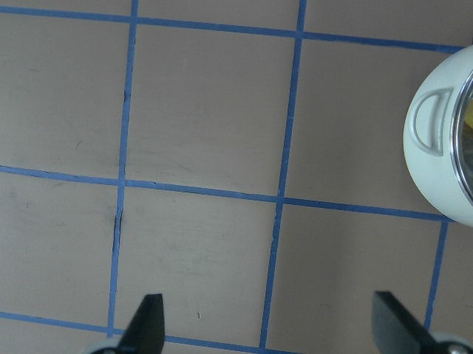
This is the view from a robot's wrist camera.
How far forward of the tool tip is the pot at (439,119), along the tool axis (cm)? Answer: 22.1 centimeters
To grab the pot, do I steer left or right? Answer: Right
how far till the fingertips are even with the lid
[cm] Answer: 20.3 centimeters
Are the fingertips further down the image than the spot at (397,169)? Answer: Yes
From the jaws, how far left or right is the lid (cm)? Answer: Right: 22.1 centimeters
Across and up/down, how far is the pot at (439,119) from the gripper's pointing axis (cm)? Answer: Right: 20.6 centimeters, up: 9.8 centimeters
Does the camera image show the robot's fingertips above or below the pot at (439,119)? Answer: Below
